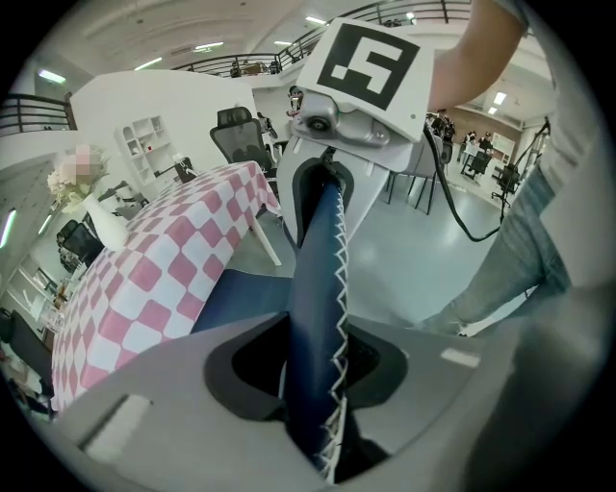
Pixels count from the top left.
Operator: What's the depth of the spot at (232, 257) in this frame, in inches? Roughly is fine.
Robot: 49 inches
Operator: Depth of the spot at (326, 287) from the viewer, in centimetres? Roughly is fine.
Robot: 8 centimetres
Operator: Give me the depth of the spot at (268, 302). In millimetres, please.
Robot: 463 millimetres
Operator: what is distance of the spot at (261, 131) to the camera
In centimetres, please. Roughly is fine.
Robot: 127 centimetres
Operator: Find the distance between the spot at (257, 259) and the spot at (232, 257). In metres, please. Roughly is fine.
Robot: 0.27 metres
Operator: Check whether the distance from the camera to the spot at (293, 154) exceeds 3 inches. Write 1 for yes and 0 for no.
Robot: 1
